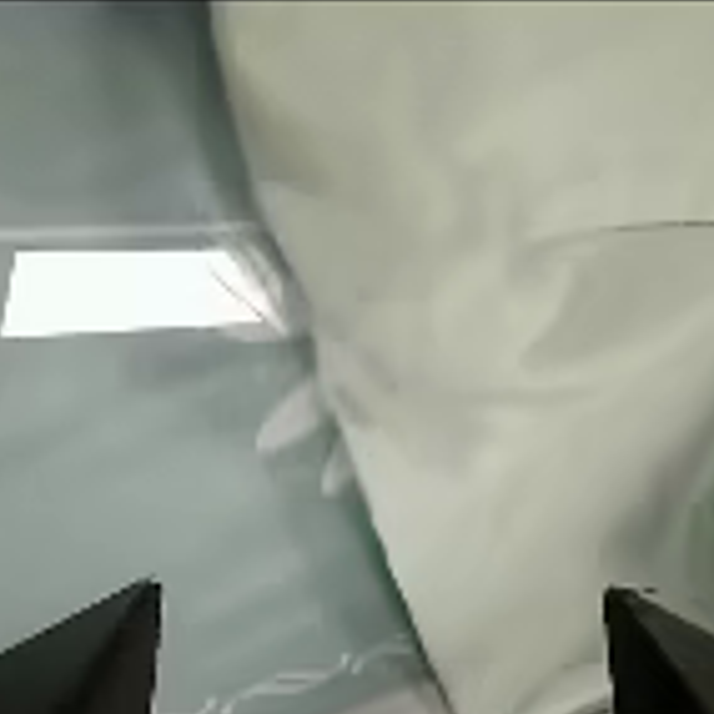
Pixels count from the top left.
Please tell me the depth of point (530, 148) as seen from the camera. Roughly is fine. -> ~21 cm
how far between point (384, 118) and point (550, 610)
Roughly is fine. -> ~17 cm
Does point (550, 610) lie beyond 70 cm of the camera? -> no
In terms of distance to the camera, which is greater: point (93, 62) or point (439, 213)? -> point (439, 213)
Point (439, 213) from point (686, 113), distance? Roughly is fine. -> ~6 cm
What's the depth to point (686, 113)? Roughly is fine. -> ~23 cm
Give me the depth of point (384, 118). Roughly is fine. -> ~19 cm
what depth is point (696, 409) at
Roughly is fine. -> ~30 cm
